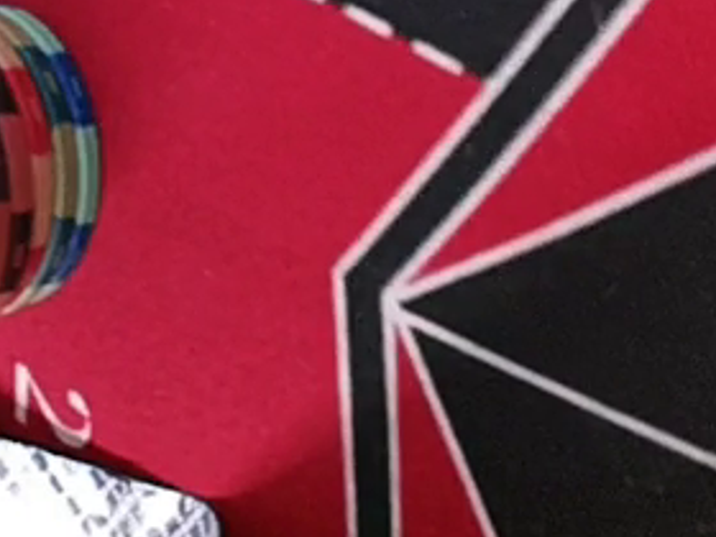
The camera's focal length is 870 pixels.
Query: Estimate the true distance between the surface at [482, 277] and the surface at [3, 95].
(A) 1 cm
(B) 5 cm
(C) 2 cm
Result: B
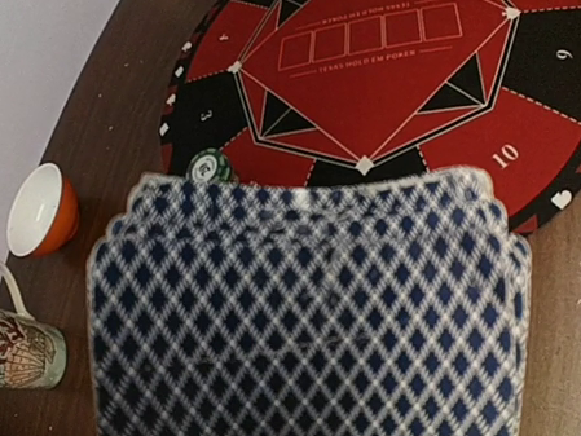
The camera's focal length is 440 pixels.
Query: Estimate the true distance between the surface at [337, 179] and the surface at [557, 304].
(A) 19 cm
(B) 10 cm
(C) 5 cm
(D) 3 cm
Result: A
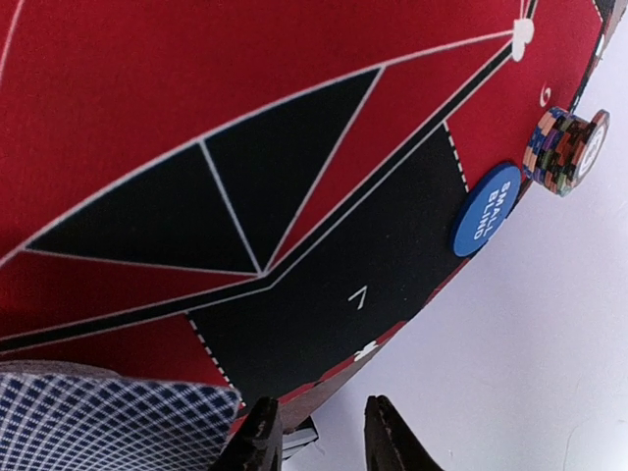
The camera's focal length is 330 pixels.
Query: Estimate the true distance between the surface at [388, 128] and the surface at [208, 295].
(A) 9 cm
(B) 6 cm
Result: B
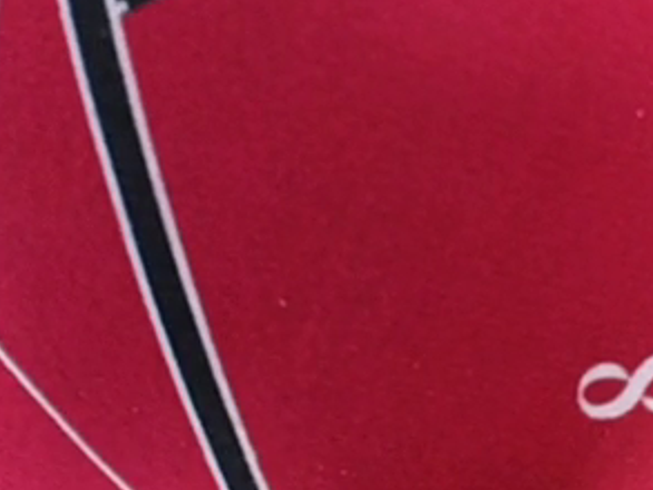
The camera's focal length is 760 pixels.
Query: Estimate the true distance between the surface at [137, 426] and the surface at [34, 119].
(A) 1 cm
(B) 4 cm
(C) 2 cm
Result: B
